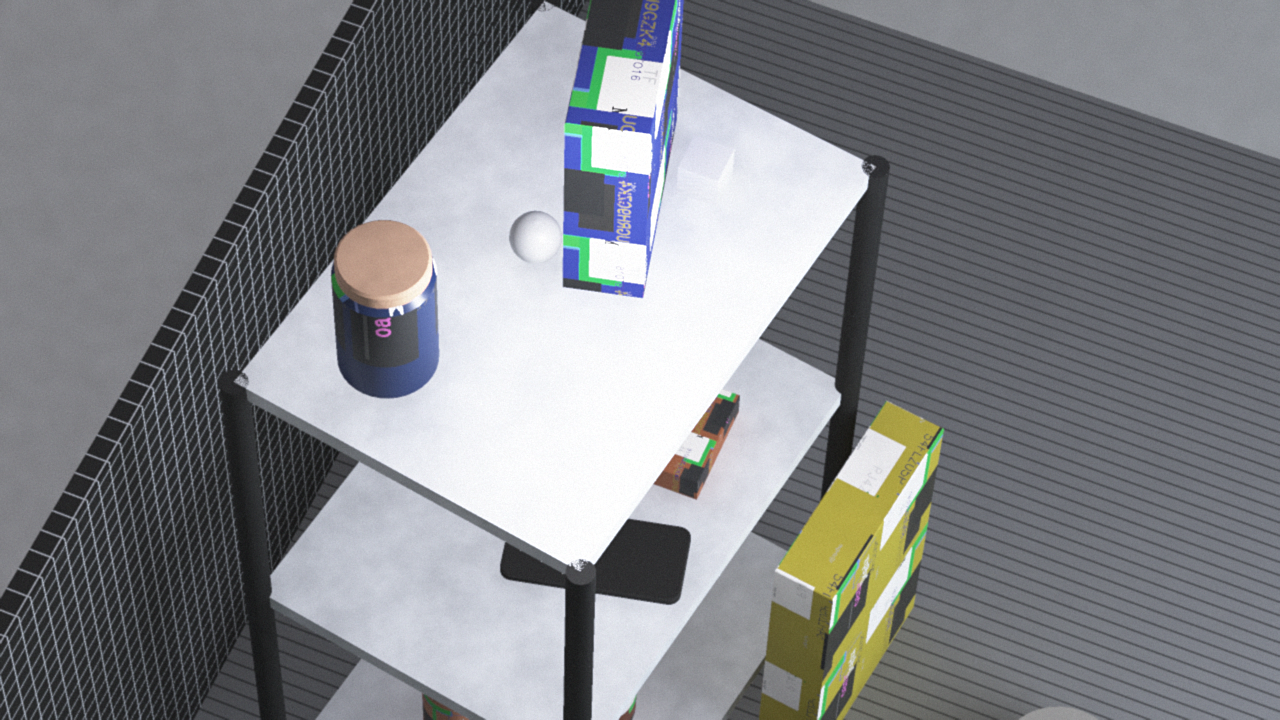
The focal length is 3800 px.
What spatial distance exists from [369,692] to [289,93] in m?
1.673

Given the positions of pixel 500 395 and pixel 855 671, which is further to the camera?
pixel 855 671

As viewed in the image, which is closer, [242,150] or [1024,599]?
[1024,599]

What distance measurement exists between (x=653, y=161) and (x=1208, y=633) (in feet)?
3.063

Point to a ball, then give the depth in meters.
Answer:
(535, 237), 2.835 meters

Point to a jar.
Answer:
(385, 309)

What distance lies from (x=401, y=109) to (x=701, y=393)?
2.044ft

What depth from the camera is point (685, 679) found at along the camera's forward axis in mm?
3371

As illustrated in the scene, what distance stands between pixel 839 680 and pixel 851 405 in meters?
0.252

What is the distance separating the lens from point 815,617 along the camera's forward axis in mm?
3127

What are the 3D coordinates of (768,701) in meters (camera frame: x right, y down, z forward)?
(0.111, 0.295, 3.283)

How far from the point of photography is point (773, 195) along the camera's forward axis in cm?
290.6

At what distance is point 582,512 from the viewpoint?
2.746 m

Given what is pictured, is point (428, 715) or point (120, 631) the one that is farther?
point (428, 715)

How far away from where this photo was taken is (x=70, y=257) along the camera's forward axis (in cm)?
473.8

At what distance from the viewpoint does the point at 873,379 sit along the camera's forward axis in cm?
357.1

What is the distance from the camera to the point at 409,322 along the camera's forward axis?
8.906ft

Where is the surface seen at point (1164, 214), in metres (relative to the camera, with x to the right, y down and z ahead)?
(0.509, -0.141, 3.685)

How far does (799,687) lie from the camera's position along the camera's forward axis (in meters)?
3.234
